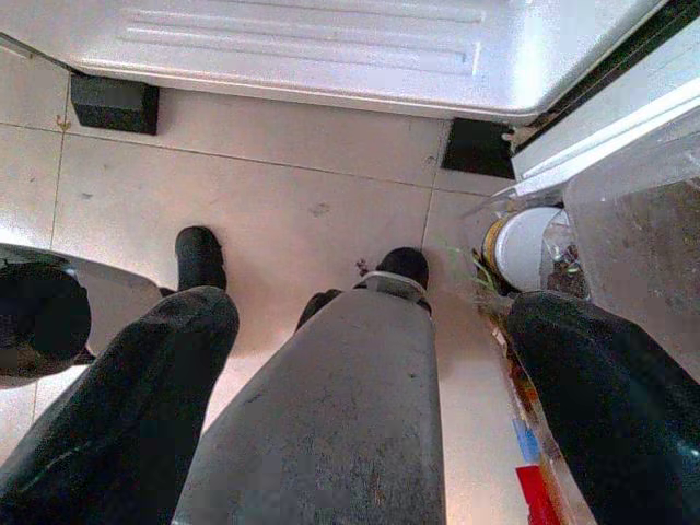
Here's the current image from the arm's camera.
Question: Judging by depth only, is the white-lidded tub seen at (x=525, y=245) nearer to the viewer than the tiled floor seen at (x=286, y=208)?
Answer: yes

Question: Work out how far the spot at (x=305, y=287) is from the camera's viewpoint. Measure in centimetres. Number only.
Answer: 62.2

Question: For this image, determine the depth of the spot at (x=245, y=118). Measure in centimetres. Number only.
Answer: 59.3

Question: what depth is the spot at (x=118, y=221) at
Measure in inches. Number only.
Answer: 25.3

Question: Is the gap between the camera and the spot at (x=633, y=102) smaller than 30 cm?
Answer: yes

